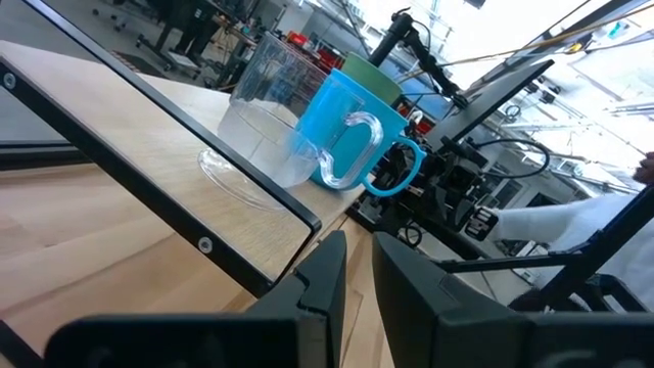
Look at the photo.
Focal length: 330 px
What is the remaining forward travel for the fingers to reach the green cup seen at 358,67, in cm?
Around 32.1 cm.

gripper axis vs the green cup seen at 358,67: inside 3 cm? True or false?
False.

